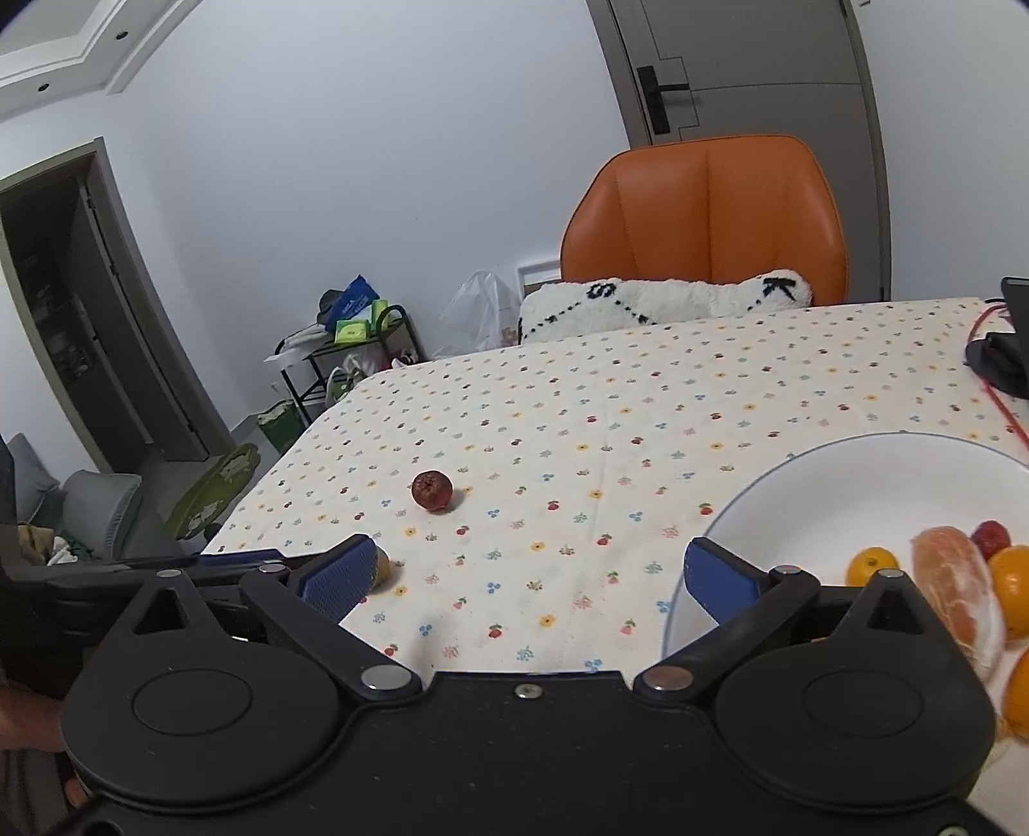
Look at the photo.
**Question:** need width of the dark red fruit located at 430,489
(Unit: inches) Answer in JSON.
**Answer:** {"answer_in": 1.0}

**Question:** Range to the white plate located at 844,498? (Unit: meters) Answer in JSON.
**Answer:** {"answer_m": 0.185}

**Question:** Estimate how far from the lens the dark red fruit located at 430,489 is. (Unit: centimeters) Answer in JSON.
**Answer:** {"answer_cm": 29.8}

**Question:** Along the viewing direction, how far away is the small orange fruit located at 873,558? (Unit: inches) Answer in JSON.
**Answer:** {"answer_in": 5.9}

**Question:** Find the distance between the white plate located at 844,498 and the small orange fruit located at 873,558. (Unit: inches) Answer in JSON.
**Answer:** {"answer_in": 1.6}

